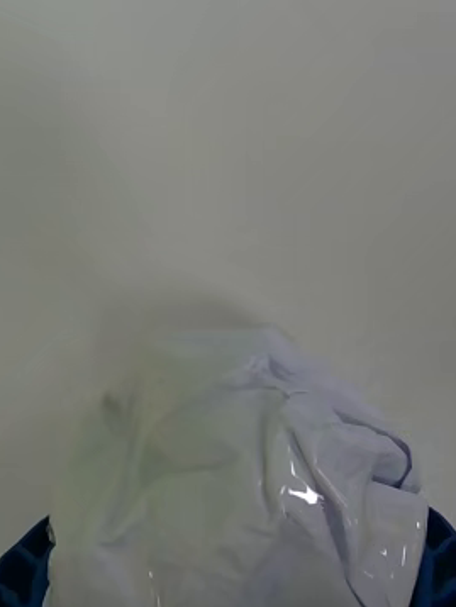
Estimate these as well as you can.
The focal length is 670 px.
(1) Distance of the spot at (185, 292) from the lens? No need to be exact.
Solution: approx. 17 cm
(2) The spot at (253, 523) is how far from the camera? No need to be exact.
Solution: approx. 10 cm
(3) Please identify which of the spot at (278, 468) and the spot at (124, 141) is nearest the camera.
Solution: the spot at (278, 468)
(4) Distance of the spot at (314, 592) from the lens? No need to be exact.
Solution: approx. 10 cm
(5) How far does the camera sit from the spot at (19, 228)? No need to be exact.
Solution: approx. 17 cm
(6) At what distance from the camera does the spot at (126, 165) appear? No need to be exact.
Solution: approx. 17 cm
